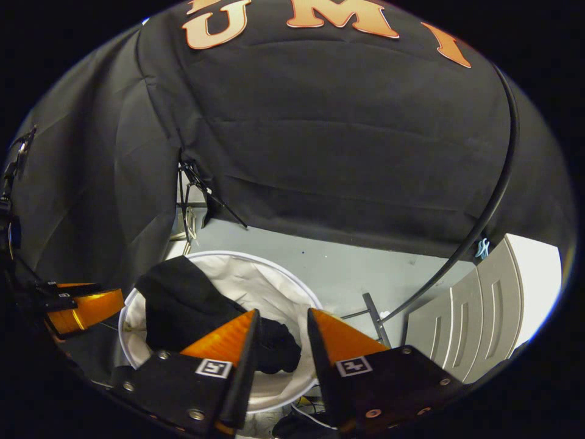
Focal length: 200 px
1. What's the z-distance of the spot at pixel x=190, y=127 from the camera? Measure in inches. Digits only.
29.8
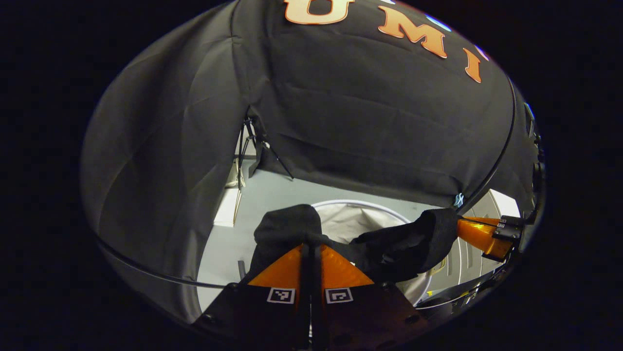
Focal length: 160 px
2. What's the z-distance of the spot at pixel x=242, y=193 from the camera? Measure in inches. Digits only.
34.7
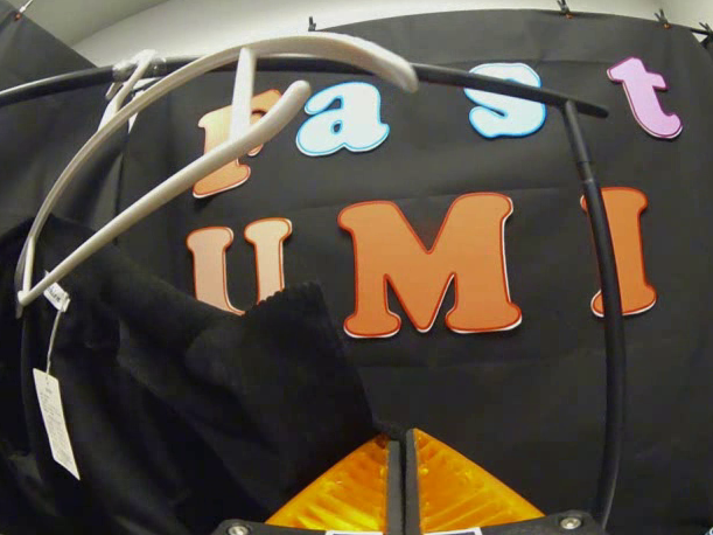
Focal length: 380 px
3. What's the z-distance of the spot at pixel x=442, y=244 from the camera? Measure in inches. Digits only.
29.6
